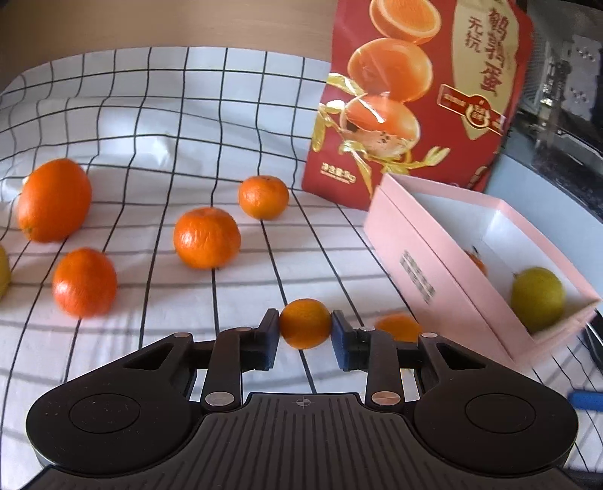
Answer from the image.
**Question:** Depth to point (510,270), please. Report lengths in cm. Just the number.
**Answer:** 28

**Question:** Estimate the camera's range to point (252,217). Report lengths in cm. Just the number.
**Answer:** 27

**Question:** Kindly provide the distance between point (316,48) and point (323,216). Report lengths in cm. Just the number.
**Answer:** 21

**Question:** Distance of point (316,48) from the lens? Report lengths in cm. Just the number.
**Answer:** 28

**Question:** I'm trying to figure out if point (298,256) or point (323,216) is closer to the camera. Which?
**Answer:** point (298,256)

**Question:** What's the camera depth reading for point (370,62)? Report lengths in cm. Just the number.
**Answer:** 23

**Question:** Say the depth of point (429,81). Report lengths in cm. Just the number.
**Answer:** 23

